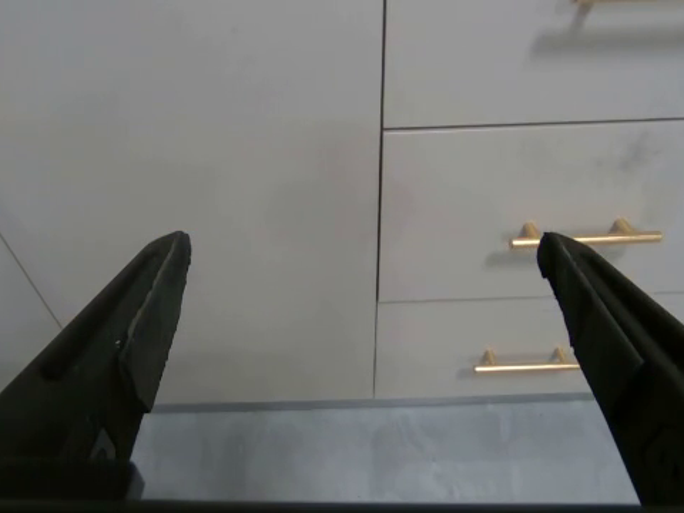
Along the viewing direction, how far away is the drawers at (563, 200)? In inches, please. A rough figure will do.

18

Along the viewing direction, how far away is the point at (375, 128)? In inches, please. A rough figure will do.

15

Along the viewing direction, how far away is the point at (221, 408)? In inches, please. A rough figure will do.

29

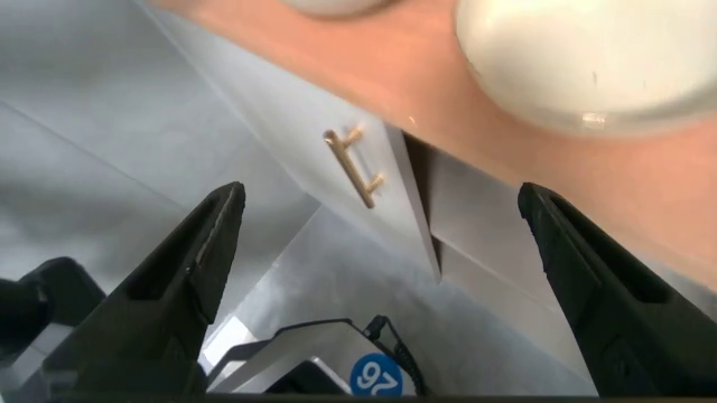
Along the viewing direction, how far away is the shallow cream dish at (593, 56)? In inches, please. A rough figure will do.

8

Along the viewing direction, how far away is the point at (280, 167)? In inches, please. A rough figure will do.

34

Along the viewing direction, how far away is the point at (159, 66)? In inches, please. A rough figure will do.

22

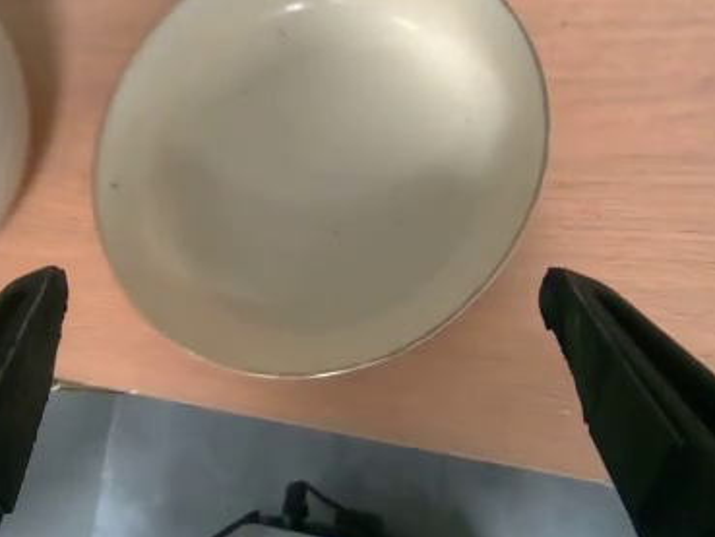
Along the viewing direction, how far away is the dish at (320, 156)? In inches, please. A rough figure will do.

9

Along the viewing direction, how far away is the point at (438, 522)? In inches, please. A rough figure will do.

36

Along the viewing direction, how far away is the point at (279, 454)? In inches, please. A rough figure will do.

38

